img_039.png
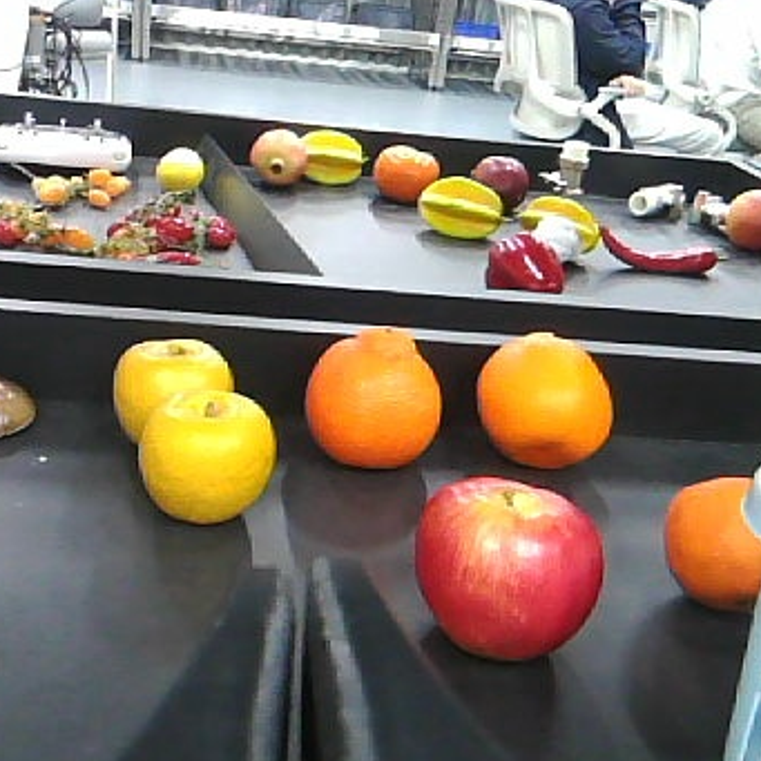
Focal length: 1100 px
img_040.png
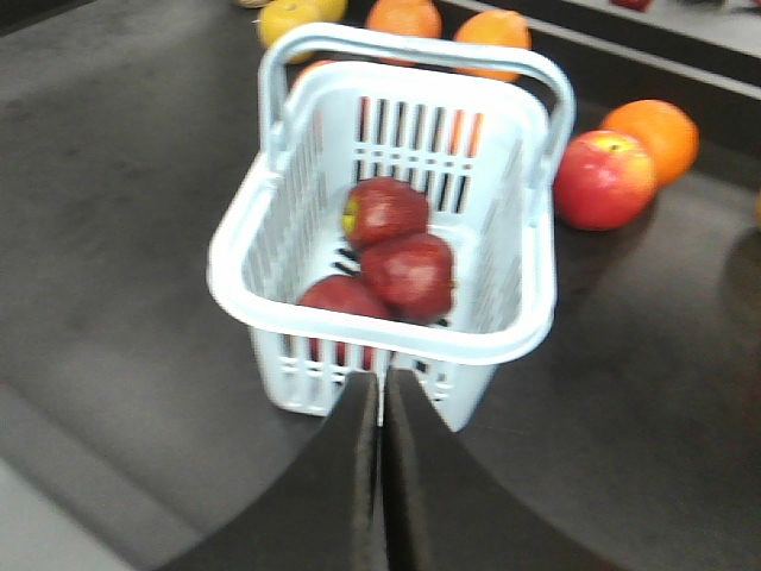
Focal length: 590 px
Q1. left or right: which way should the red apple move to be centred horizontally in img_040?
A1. Left.

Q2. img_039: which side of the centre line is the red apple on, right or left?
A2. Right.

